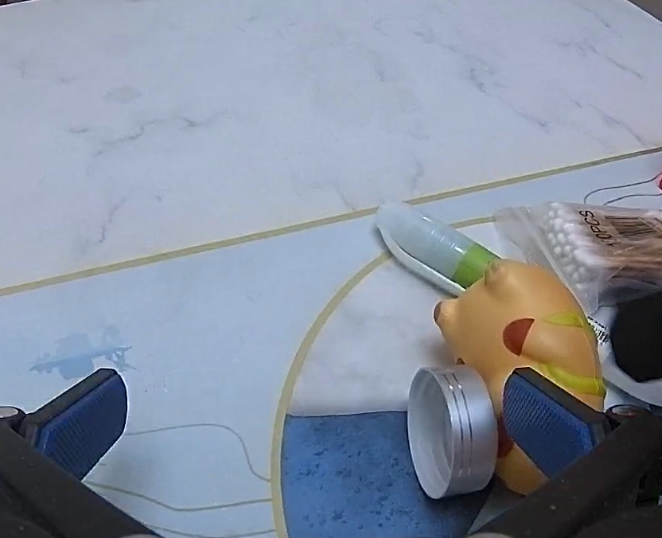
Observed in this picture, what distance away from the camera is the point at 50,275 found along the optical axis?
22.3 cm

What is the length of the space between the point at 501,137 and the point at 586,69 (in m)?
0.152

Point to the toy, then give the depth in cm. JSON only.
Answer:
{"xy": [538, 339], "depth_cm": 17.1}

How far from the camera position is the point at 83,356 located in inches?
7.90

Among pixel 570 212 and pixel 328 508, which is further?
pixel 570 212

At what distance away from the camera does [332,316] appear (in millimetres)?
228

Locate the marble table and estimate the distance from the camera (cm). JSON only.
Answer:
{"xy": [164, 84], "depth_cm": 32.8}

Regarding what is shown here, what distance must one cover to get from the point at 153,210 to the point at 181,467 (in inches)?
4.80

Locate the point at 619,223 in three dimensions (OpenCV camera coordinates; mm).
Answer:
(130, -19, 246)

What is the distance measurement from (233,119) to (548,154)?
0.179 m

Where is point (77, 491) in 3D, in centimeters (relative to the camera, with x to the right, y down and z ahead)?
(-3.4, 3.1, 7.2)

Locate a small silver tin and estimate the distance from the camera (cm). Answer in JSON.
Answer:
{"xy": [454, 438], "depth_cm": 15.5}

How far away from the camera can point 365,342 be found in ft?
0.726

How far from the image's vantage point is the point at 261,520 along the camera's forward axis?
170 millimetres

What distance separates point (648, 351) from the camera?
125 mm

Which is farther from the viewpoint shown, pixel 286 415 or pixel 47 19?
pixel 47 19

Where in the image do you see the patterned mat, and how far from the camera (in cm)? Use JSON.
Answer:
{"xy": [164, 323], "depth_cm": 21.6}

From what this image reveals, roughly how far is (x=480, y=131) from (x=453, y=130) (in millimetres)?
18

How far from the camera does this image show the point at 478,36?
0.426 m

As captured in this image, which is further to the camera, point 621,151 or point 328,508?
point 621,151

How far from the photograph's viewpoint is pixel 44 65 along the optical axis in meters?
0.333
